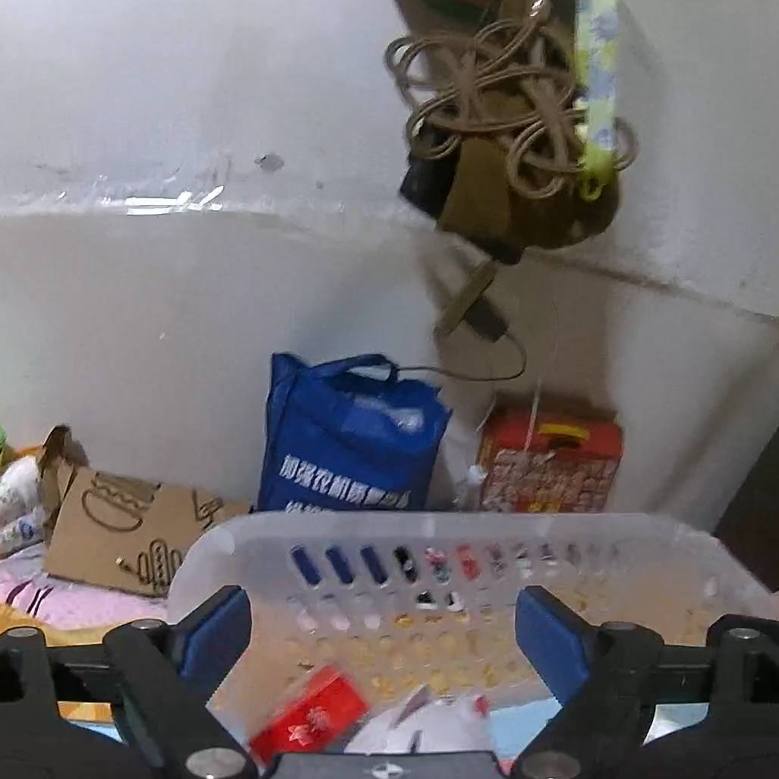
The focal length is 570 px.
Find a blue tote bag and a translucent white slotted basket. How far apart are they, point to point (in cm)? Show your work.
Blue tote bag: pixel (352, 438), depth ~ 77.9 cm
Translucent white slotted basket: pixel (458, 525), depth ~ 27.7 cm
Gap across the image ~ 10.5 cm
Depth gap = 77.9 - 27.7 = 50.2 cm
Straight-line distance = sqrt(gap across the image**2 + depth gap**2) = sqrt(10.5**2 + 50.2**2) = 51.3 cm
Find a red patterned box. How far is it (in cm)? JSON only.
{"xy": [550, 461], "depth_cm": 97.3}
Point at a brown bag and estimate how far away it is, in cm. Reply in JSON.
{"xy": [484, 197], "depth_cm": 58.8}
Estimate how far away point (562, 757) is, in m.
0.06
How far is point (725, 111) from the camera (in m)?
0.76
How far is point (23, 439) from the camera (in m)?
0.83
